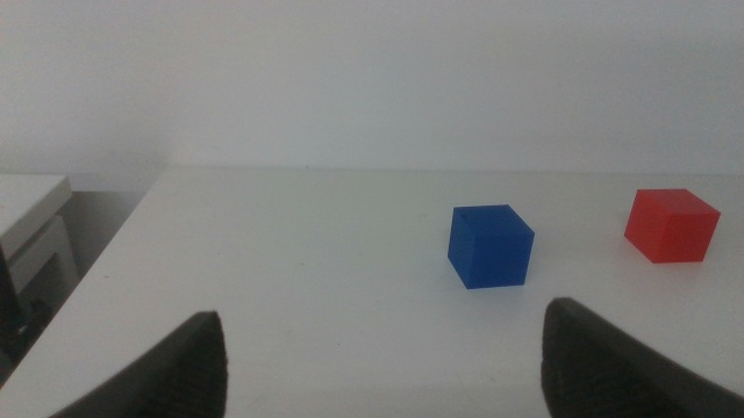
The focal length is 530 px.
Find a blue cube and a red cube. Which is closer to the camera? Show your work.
Blue cube: pixel (492, 237), depth ≈ 41.9 cm
Red cube: pixel (672, 220), depth ≈ 47.2 cm
Comparison: 41.9 < 47.2
Answer: blue cube
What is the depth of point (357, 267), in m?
0.472
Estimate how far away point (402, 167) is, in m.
0.675
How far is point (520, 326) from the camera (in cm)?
40.7
